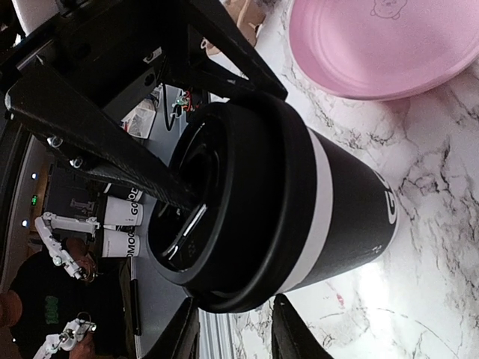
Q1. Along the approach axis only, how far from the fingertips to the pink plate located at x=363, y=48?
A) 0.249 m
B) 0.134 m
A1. B)

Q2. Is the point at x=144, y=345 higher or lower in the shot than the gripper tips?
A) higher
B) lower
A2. B)

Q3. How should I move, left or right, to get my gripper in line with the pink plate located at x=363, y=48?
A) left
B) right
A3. B)

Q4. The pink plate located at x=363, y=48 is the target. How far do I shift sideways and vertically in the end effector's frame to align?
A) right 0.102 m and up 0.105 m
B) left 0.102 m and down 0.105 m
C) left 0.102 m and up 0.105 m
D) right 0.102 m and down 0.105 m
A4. A)

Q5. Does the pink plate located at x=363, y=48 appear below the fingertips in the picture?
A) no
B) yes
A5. A)

